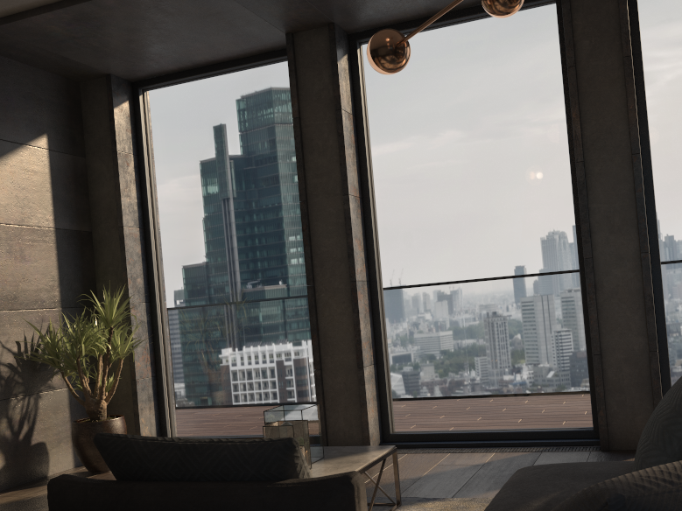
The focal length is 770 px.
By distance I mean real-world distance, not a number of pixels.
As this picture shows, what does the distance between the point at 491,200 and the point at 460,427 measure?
5.23ft

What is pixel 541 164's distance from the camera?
519 cm

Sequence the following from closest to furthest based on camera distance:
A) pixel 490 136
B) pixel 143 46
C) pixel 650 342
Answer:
pixel 650 342 → pixel 490 136 → pixel 143 46

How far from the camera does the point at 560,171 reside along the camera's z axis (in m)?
5.13

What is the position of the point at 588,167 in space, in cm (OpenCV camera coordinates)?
(154, -55, 481)

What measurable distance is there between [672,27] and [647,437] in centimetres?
344

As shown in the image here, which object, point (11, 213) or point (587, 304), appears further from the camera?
point (11, 213)

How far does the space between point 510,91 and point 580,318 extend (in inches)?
63.3

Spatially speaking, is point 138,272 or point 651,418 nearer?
point 651,418

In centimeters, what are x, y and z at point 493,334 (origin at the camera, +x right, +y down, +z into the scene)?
(105, 55, 527)

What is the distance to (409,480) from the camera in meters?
4.37

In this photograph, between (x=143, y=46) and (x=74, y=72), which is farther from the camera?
(x=74, y=72)

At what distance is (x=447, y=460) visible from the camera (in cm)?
482

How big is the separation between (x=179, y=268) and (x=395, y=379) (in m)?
2.01

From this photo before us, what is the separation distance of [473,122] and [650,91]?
1.15m

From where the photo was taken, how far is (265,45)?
19.1ft

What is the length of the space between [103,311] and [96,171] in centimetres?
143

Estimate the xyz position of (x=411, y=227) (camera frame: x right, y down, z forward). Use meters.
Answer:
(0.51, -0.20, 5.52)

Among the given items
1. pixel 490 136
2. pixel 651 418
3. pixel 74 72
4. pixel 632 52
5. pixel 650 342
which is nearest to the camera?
pixel 651 418

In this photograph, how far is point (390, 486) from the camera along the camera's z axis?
169 inches

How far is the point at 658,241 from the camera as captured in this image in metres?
4.88

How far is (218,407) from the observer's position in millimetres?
6096

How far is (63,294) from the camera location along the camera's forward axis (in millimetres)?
5903
